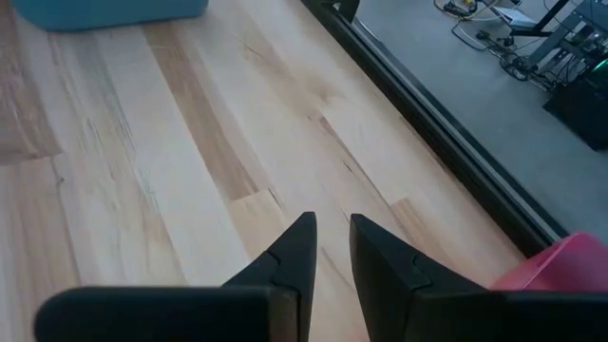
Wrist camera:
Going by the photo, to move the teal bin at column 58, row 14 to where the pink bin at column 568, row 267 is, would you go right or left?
right
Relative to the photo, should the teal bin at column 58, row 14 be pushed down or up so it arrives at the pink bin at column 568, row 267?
down
